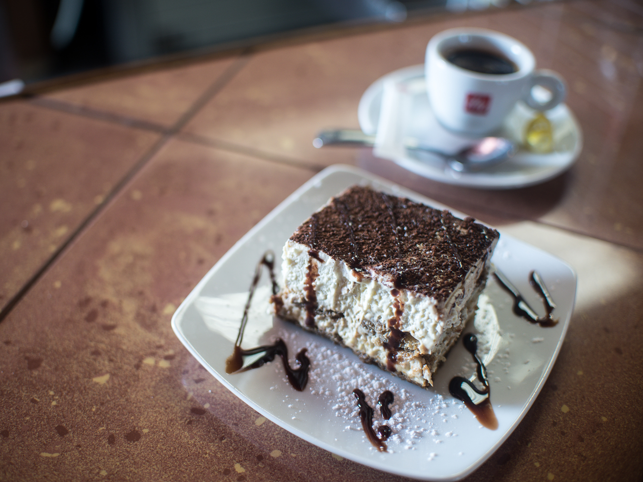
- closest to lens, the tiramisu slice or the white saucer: The tiramisu slice
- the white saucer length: 141 mm
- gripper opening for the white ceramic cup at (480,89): 68 mm
